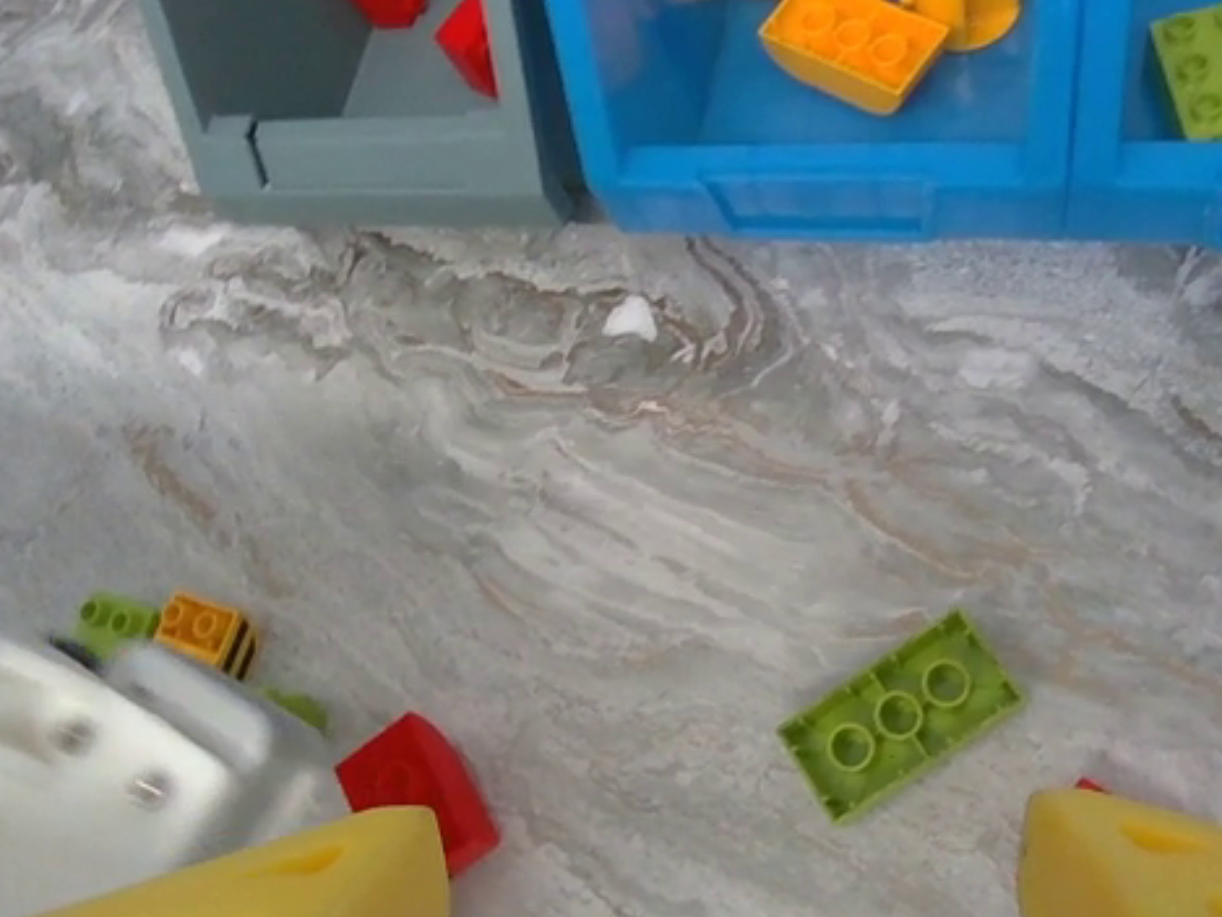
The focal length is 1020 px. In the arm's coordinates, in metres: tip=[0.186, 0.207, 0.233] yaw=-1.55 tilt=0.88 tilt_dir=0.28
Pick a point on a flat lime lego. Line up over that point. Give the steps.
Flat lime lego: pixel (900, 712)
Spot straight below the gripper: (959, 870)
Offset right in the image ≈ -0.010 m
Offset up in the image ≈ 0.041 m
Image right, in the arm's axes = (cos(yaw), sin(yaw)) = (cos(-1.55), sin(-1.55)) = (0.021, -1.000)
Image up, in the arm's axes = (-sin(yaw), cos(yaw)) = (1.000, 0.021)
Move = offset right × image right + offset up × image up = -0.010 × (0.021, -1.000) + 0.041 × (1.000, 0.021) = (0.041, 0.011) m
Goal = tip + move = (0.186, 0.207) + (0.041, 0.011) = (0.227, 0.218) m
Distance to move = √(0.041² + 0.011²) = 0.042 m
Lined up already (within 0.02 m)? 0.042 ≥ 0.02, so no
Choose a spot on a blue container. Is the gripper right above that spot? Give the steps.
Blue container: pixel (926, 188)
Spot straight below the gripper: (959, 870)
Offset right in the image ≈ 0.016 m (as if seen from straight overhead; perspective puts the point's pixel left of the landing spot)
Offset up in the image ≈ 0.188 m
Image right, in the arm's axes = (cos(yaw), sin(yaw)) = (cos(-1.55), sin(-1.55)) = (0.021, -1.000)
Image up, in the arm's axes = (-sin(yaw), cos(yaw)) = (1.000, 0.021)
Move = offset right × image right + offset up × image up = 0.016 × (0.021, -1.000) + 0.188 × (1.000, 0.021) = (0.188, -0.012) m
Goal = tip + move = (0.186, 0.207) + (0.188, -0.012) = (0.374, 0.195) m
Distance to move = √(0.188² + (-0.012)²) = 0.188 m
Lined up (within 0.02 m)? 0.188 ≥ 0.02, so no
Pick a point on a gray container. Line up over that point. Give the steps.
Gray container: pixel (324, 155)
Spot straight below the gripper: (959, 870)
Offset right in the image ≈ -0.198 m
Offset up in the image ≈ 0.248 m
Image right, in the arm's axes = (cos(yaw), sin(yaw)) = (cos(-1.55), sin(-1.55)) = (0.021, -1.000)
Image up, in the arm's axes = (-sin(yaw), cos(yaw)) = (1.000, 0.021)
Move = offset right × image right + offset up × image up = -0.198 × (0.021, -1.000) + 0.248 × (1.000, 0.021) = (0.244, 0.203) m
Goal = tip + move = (0.186, 0.207) + (0.244, 0.203) = (0.430, 0.410) m
Distance to move = √(0.244² + 0.203²) = 0.317 m
Lined up already (within 0.02 m)? 0.317 ≥ 0.02, so no
